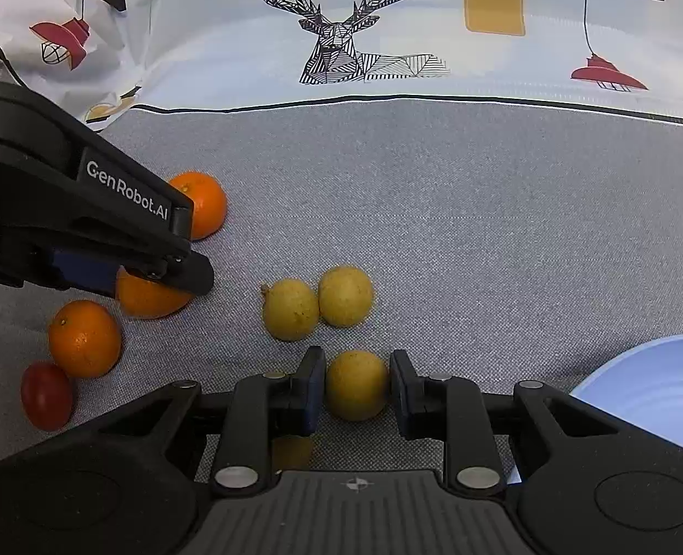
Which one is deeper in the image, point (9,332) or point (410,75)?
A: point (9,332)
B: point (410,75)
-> B
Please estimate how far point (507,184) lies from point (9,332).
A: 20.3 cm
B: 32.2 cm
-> B
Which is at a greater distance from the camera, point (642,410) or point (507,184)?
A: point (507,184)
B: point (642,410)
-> A
